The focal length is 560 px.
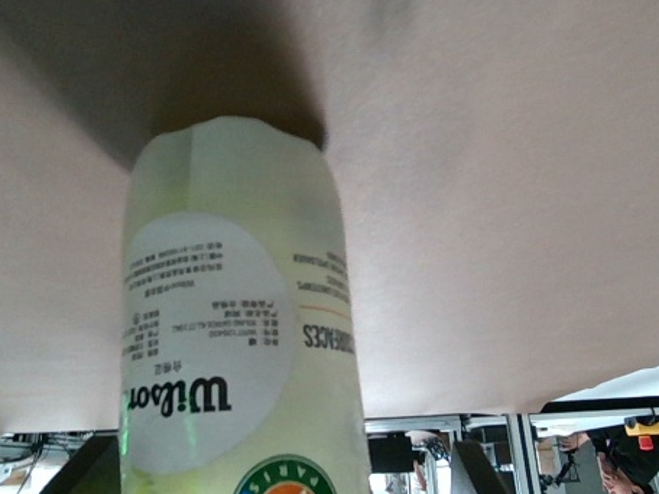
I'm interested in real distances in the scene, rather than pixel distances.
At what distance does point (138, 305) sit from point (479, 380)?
2.139 feet

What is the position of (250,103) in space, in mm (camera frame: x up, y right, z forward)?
(42, -23, 164)

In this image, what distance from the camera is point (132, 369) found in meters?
0.155

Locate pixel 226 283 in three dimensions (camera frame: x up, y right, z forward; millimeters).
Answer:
(-10, -28, 152)

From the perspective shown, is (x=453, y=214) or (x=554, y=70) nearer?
(x=554, y=70)

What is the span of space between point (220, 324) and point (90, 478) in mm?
48

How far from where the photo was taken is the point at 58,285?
30.1 centimetres

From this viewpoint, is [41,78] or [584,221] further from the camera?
[584,221]

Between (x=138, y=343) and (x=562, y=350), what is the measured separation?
0.506m

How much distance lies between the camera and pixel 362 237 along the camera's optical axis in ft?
0.859

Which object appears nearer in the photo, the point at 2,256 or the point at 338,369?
the point at 338,369

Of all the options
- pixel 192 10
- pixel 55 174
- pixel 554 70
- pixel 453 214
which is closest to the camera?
pixel 192 10

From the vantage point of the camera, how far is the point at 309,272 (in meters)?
0.160

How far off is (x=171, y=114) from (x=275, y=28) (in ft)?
0.156

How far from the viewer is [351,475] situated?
0.152m

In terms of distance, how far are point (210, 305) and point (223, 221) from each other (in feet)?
0.077

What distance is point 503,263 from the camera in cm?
30.6

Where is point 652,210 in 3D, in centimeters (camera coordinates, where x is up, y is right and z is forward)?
(1.6, 14.3, 25.0)

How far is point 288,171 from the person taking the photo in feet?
0.540

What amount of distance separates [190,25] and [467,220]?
15.6cm

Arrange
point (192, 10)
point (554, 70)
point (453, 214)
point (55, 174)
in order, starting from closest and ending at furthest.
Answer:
point (192, 10) → point (554, 70) → point (55, 174) → point (453, 214)

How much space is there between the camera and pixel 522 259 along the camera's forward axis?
0.993 feet

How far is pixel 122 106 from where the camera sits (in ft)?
0.529
